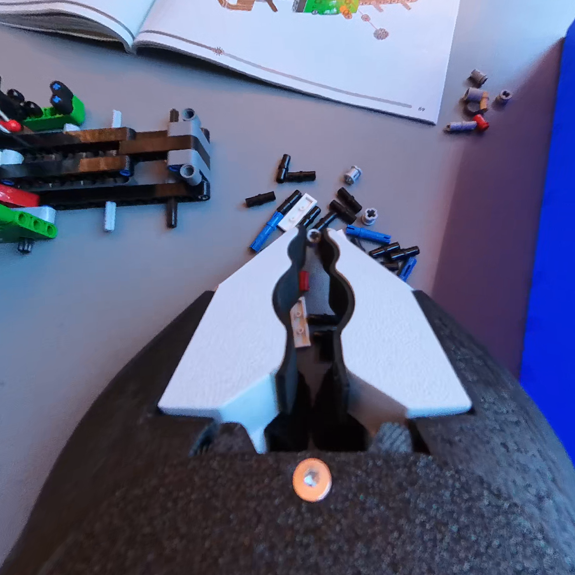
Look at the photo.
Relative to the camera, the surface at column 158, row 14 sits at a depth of 18.6 cm.
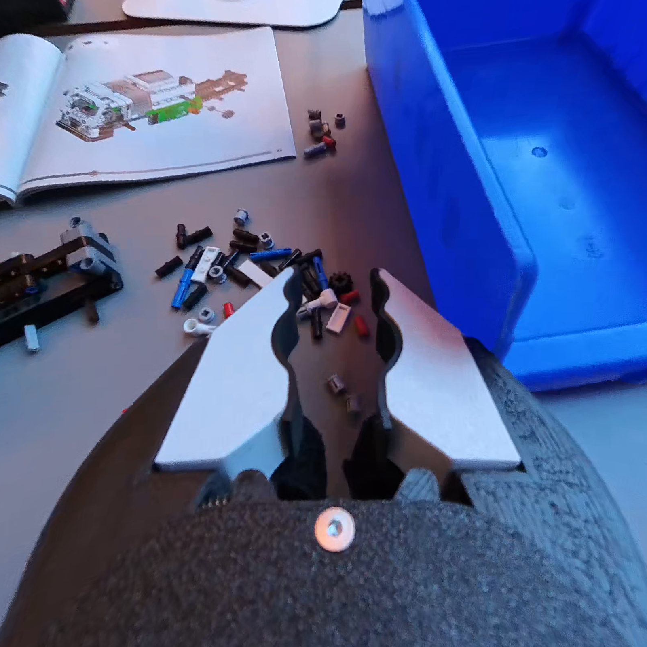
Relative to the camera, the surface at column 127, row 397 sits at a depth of 17.2 cm.
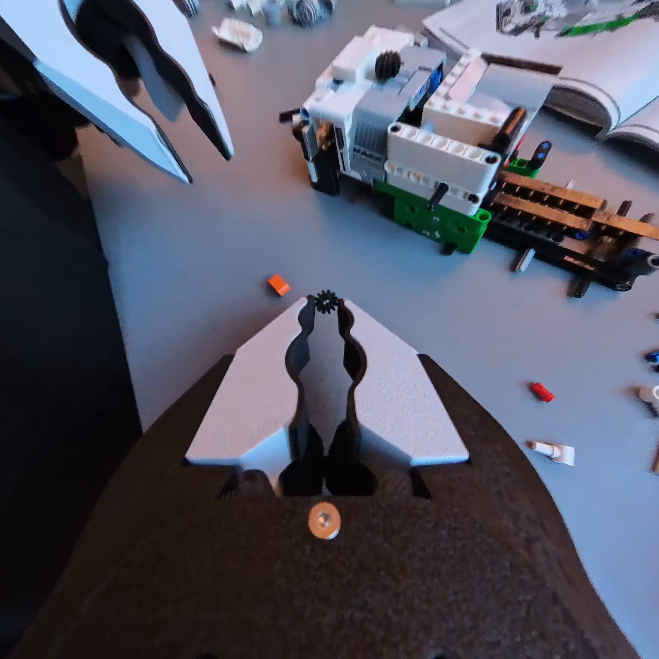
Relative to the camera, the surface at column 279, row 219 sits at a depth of 21.2 cm.
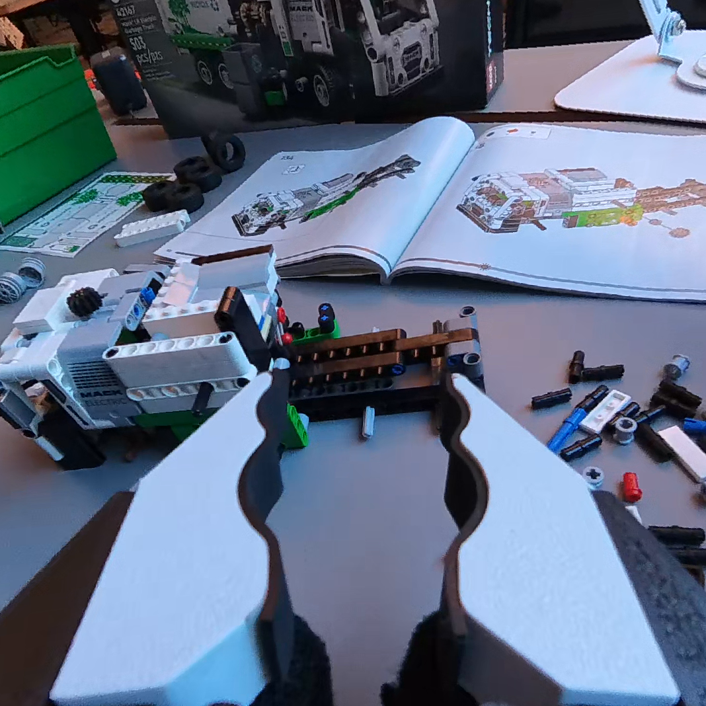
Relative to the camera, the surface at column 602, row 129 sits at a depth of 41.4 cm.
